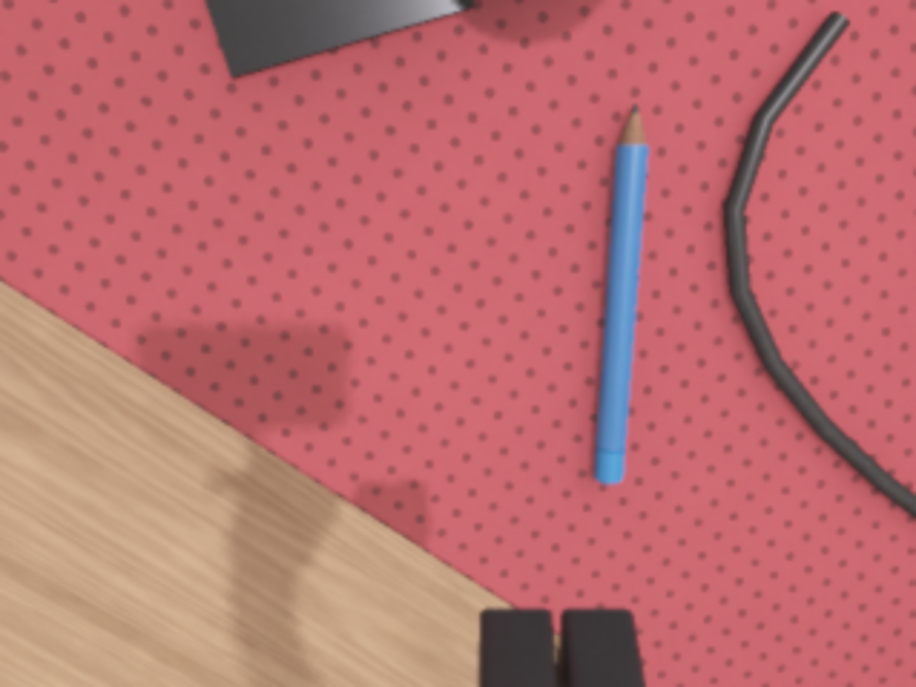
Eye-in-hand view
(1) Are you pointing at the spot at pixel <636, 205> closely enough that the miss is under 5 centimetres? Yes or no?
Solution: yes
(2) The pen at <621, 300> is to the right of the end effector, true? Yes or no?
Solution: yes
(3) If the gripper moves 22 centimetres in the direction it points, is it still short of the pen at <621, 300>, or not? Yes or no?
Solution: no
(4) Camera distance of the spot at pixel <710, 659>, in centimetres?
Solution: approximately 31.3 centimetres
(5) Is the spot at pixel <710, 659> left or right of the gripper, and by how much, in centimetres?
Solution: right: 7.1 centimetres
